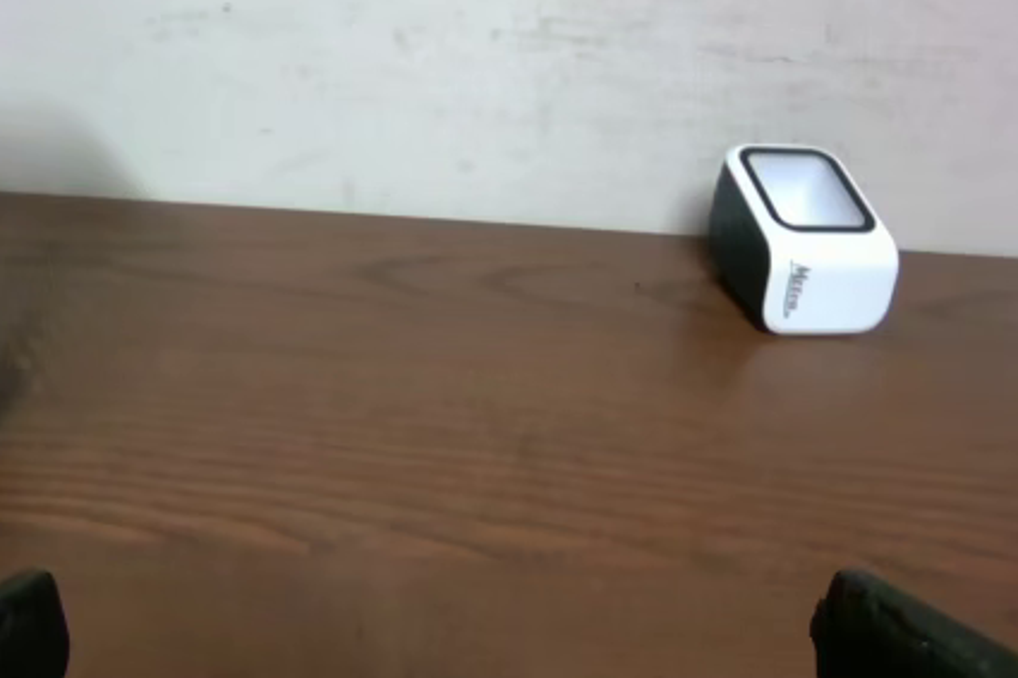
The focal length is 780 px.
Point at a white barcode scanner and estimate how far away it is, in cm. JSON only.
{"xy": [803, 247], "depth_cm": 47.0}
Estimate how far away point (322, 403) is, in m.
0.401
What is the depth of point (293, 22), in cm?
54.3
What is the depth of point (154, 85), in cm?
56.6
